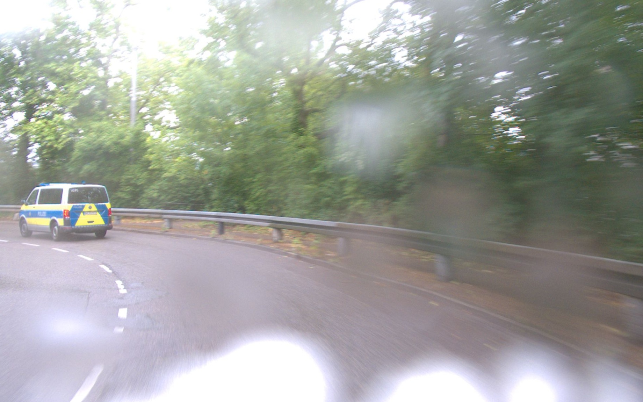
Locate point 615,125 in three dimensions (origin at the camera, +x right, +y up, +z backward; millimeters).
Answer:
(4448, 1083, -8517)

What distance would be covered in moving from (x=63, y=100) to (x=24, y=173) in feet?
22.2

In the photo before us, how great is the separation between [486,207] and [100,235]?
14174mm

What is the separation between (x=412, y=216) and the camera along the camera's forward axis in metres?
14.1

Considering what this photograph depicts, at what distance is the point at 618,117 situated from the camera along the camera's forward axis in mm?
8263

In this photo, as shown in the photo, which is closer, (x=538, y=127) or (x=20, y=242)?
(x=538, y=127)

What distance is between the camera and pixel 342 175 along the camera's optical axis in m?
17.3

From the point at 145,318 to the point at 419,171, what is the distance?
7746 mm

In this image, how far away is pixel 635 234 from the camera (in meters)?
7.96

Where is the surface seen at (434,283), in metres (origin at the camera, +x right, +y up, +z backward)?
(1.75, -1.21, -8.72)

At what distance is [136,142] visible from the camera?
28.8 m

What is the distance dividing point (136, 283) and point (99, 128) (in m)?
20.2

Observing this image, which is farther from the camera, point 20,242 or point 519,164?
point 20,242

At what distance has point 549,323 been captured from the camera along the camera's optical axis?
237 inches

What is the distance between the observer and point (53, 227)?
2092 cm

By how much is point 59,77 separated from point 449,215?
2781 centimetres

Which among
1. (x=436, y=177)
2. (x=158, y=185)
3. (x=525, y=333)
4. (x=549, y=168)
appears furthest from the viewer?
(x=158, y=185)

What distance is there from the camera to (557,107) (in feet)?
29.5

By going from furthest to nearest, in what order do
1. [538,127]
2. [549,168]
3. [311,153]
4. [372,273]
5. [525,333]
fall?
[311,153], [549,168], [372,273], [538,127], [525,333]

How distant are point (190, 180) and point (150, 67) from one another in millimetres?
8496

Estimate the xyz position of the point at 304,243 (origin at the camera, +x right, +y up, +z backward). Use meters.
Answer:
(-0.47, -1.12, -15.67)

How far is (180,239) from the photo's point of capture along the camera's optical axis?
19.1m

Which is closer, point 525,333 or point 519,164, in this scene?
point 525,333
